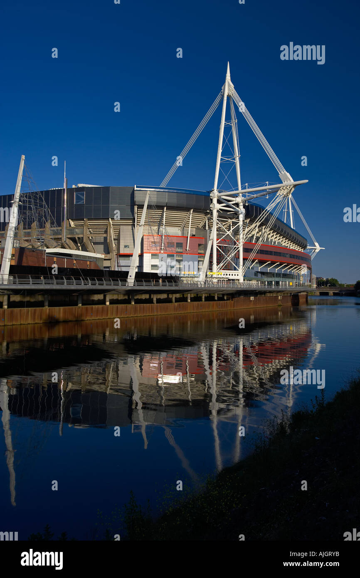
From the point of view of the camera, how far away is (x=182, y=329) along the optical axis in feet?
138

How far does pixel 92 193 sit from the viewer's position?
64312 mm

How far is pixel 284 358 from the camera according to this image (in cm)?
2586

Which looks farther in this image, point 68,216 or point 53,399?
point 68,216

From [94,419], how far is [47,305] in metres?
28.2

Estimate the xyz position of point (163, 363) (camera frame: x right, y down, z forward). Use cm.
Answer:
(-110, 483, 2377)

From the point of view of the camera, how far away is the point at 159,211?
214 feet

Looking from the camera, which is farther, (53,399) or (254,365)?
(254,365)

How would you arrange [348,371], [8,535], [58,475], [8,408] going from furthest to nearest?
1. [348,371]
2. [8,408]
3. [58,475]
4. [8,535]

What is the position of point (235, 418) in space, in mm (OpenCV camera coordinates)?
(1986, 4618, 13070)

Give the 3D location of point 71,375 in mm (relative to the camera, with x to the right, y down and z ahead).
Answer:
(-5836, 4671, 19688)

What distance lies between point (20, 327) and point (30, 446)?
87.2ft

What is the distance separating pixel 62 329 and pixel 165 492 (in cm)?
3070

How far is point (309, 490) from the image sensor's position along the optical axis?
6.07 meters

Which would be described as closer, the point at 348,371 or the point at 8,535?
the point at 8,535

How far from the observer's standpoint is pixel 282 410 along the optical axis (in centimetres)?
1378

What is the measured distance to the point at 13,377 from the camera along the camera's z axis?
18.8m

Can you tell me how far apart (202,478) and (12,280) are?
31.0 meters

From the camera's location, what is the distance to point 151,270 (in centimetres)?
6638

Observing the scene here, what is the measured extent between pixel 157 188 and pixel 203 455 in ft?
191

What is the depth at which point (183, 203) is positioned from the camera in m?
65.2

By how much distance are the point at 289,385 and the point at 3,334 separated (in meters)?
26.4

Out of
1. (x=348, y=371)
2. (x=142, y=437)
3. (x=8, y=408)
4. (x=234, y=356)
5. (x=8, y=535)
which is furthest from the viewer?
(x=234, y=356)
